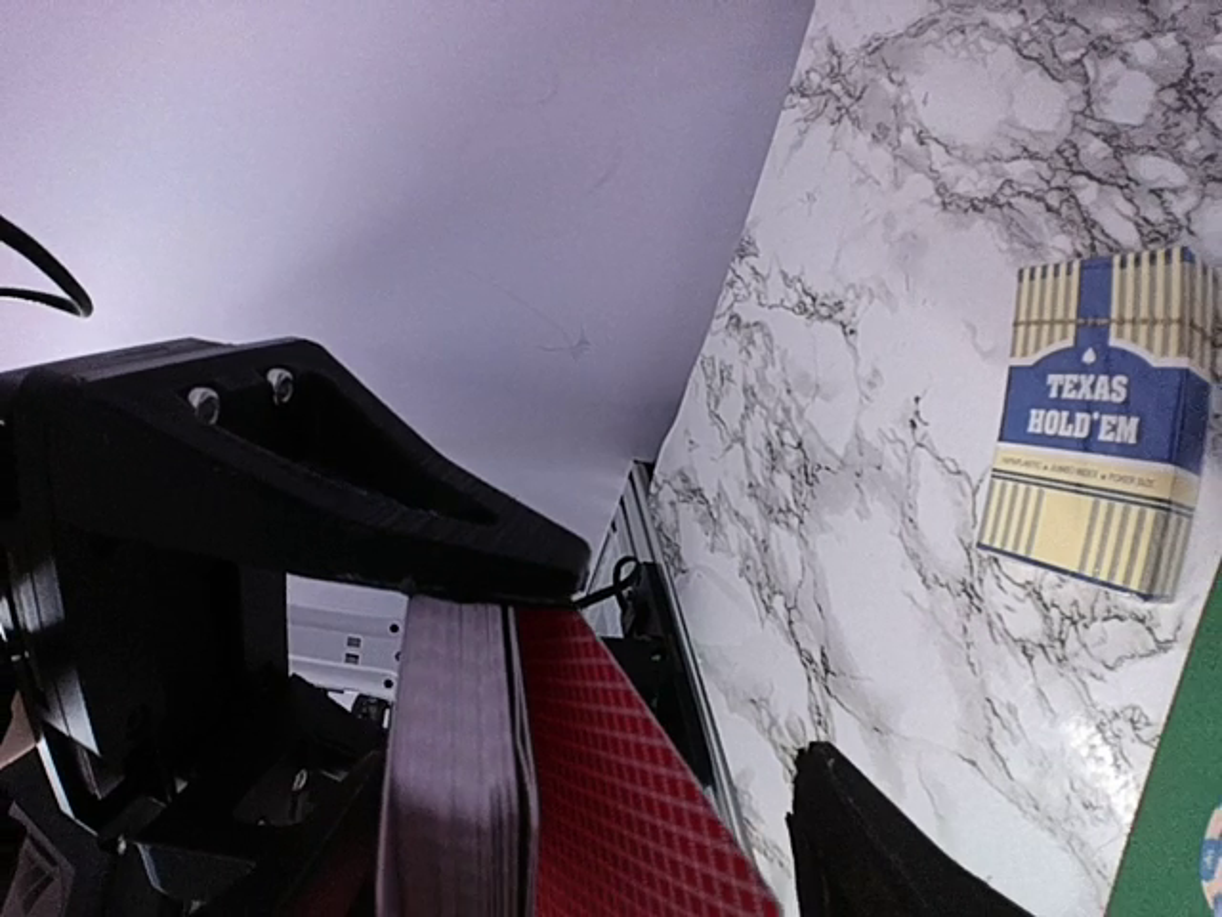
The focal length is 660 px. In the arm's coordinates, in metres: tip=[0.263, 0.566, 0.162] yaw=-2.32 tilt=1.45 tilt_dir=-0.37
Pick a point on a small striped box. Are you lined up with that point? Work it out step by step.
Small striped box: pixel (1104, 419)
Going straight down, the gripper lands at: (1115, 746)
Gap right in the picture ≈ 0.047 m
Gap up in the picture ≈ 0.074 m
Picture right, in the arm's axes = (cos(yaw), sin(yaw)) = (cos(-2.32), sin(-2.32)) = (-0.681, -0.732)
Picture up, in the arm's axes = (-sin(yaw), cos(yaw)) = (0.732, -0.681)
Move = gap right · picture right + gap up · picture up = 0.047 · (-0.681, -0.732) + 0.074 · (0.732, -0.681) = (0.022, -0.085) m
Target = tip + move = (0.263, 0.566) + (0.022, -0.085) = (0.285, 0.481) m
Distance to move = √(0.022² + (-0.085)²) = 0.088 m
Lined up (within 0.02 m)? 0.088 ≥ 0.02, so no
